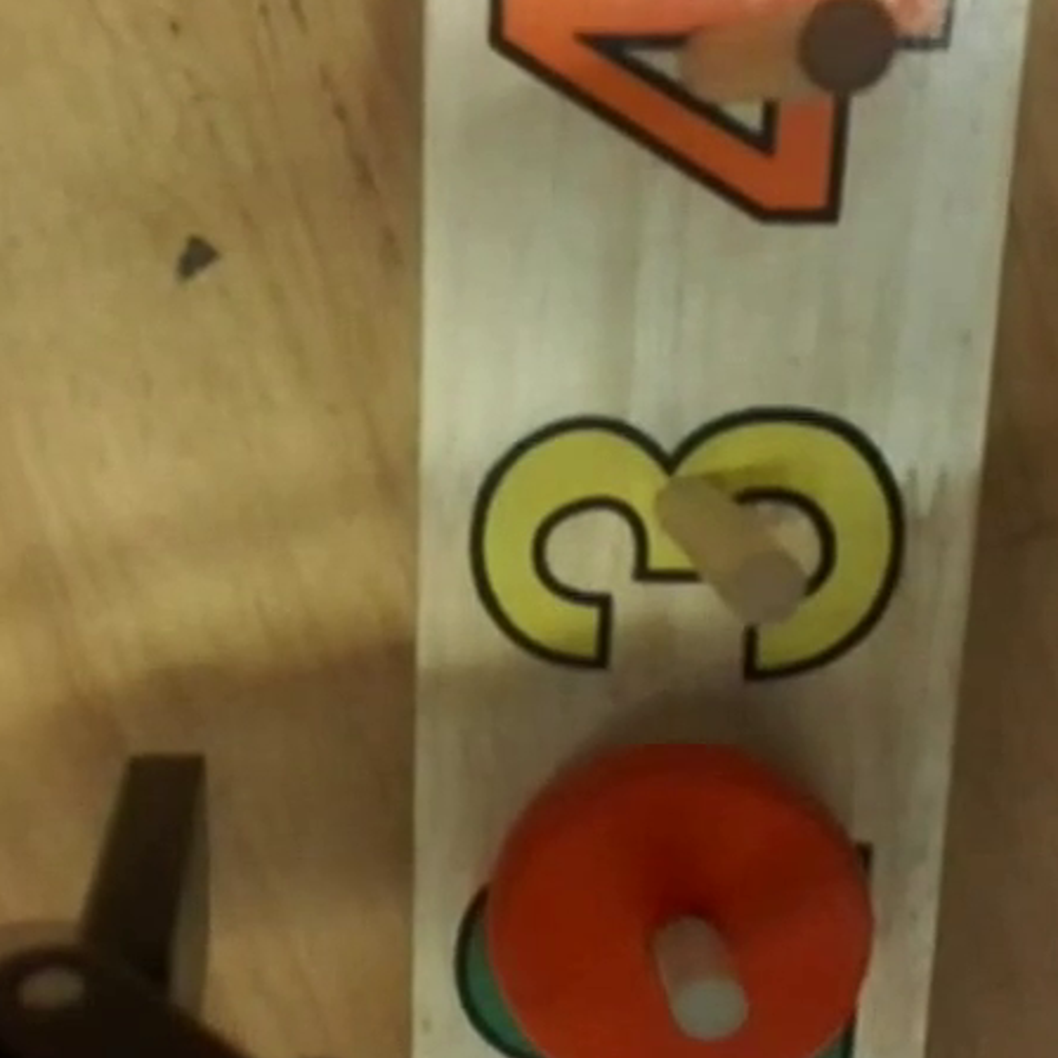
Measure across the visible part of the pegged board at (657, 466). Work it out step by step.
Physical span: about 5.6 cm
Opposite edges: (420, 463), (977, 471)
Span in pixels = sqrt((977 - 420)^2 + (471 - 463)^2) = 557 px
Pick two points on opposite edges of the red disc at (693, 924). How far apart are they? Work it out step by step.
Physical span: about 3.7 cm
Opposite edges: (487, 924), (872, 924)
Span in pixels = 872 - 487 = 385 px
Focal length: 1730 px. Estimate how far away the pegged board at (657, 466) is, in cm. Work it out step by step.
Depth = focal length * physical span / span in pixels = 1730 * 5.6 / 557 = 17.4 cm
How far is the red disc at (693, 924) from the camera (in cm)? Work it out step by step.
Depth = focal length * physical span / span in pixels = 1730 * 3.7 / 385 = 16.6 cm
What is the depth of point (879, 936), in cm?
18.5
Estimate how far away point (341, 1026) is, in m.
0.20
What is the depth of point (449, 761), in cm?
18.4
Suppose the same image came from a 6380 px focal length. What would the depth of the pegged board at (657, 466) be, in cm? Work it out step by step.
Depth = focal length * physical span / span in pixels = 6380 * 5.6 / 557 = 64.1 cm
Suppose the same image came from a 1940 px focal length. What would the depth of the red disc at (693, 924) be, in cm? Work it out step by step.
Depth = focal length * physical span / span in pixels = 1940 * 3.7 / 385 = 18.6 cm
